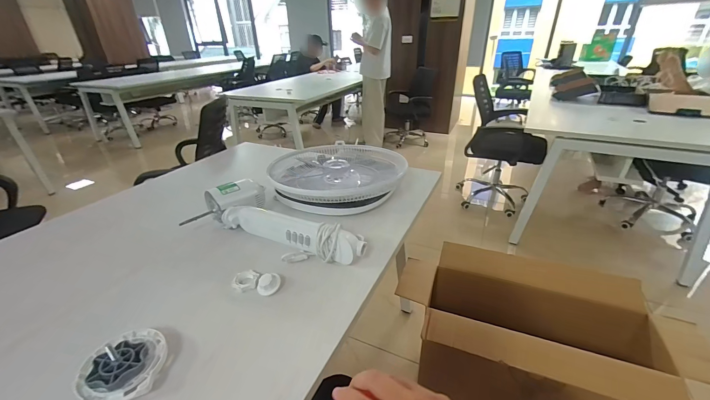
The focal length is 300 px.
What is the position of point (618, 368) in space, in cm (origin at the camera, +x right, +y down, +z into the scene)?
(65.9, 42.1, 76.0)

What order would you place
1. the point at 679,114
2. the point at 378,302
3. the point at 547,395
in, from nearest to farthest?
the point at 547,395 → the point at 378,302 → the point at 679,114

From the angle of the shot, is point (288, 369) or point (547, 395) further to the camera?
point (547, 395)

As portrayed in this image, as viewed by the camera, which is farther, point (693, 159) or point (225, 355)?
point (693, 159)

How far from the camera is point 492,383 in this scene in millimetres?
915

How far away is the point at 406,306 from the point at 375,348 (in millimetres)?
267

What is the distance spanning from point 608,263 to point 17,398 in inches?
105.35

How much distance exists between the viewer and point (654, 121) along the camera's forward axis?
5.805 feet

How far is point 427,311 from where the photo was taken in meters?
0.93

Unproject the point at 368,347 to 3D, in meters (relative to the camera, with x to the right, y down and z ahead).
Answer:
(0.063, 0.681, 1.405)

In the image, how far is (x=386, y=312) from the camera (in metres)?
1.50

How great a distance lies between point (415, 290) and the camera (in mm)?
991

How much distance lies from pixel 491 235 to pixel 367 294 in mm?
2111

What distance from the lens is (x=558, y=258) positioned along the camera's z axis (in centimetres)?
212.3

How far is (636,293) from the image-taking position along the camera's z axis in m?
0.92

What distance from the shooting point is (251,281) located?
66.2cm

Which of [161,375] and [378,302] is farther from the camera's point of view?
[378,302]

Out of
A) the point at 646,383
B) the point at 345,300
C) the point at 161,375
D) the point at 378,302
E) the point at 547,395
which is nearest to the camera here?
the point at 161,375

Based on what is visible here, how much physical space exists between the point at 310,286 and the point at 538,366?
668 millimetres

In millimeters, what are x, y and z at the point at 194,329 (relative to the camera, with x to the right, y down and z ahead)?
(-299, 242, 566)

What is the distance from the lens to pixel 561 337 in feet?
3.37

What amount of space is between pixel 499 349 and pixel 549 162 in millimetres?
1368

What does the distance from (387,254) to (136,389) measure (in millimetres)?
517
